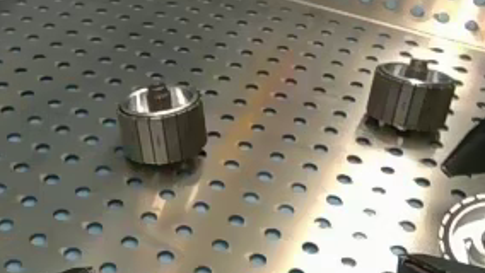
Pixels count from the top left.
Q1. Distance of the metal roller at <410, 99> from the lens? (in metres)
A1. 0.290

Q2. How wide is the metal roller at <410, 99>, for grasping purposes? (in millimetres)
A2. 33

